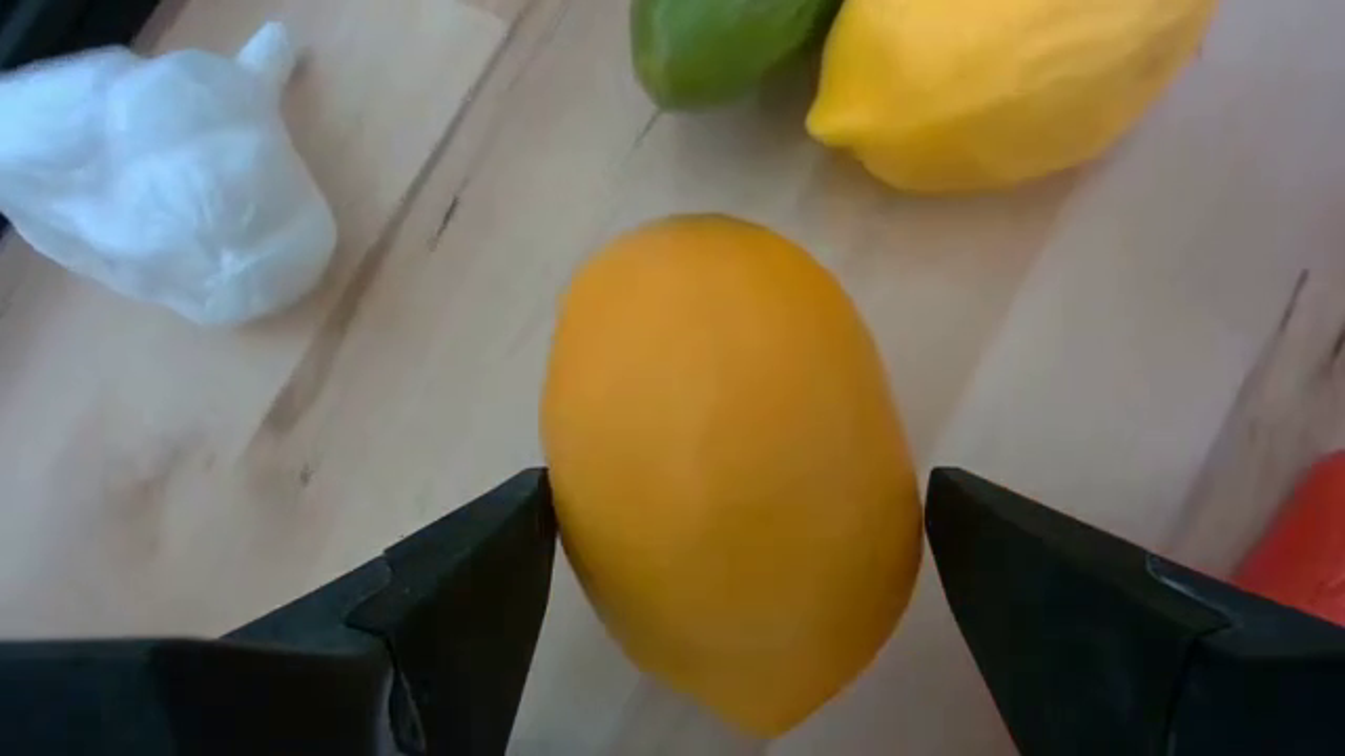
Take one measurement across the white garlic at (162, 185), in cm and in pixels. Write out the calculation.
Real size ≈ 4.9 cm
Opposite edges: (143, 58), (183, 315)
Size in the image = √((183 − 143)² + (315 − 58)²) = 260 px
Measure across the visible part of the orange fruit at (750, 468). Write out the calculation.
Real size ≈ 5.2 cm
Opposite edges: (559, 523), (901, 425)
Size in the image = √((901 − 559)² + (523 − 425)²) = 356 px
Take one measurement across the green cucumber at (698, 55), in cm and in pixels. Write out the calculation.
Real size ≈ 3.1 cm
Opposite edges: (631, 55), (801, 55)
Size in the image = 801 − 631 = 170 px
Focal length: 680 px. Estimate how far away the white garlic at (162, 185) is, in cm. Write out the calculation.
Depth = focal length × real size ÷ size in the image = 680 × 4.9 ÷ 260 = 12.8 cm
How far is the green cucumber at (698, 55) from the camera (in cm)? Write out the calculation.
Depth = focal length × real size ÷ size in the image = 680 × 3.1 ÷ 170 = 12.4 cm
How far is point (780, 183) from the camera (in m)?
0.147
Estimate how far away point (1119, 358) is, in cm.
13.0
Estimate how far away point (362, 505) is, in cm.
14.9
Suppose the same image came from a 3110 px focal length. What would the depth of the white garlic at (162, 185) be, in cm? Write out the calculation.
Depth = focal length × real size ÷ size in the image = 3110 × 4.9 ÷ 260 = 58.6 cm
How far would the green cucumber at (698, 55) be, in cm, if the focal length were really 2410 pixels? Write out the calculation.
Depth = focal length × real size ÷ size in the image = 2410 × 3.1 ÷ 170 = 43.9 cm
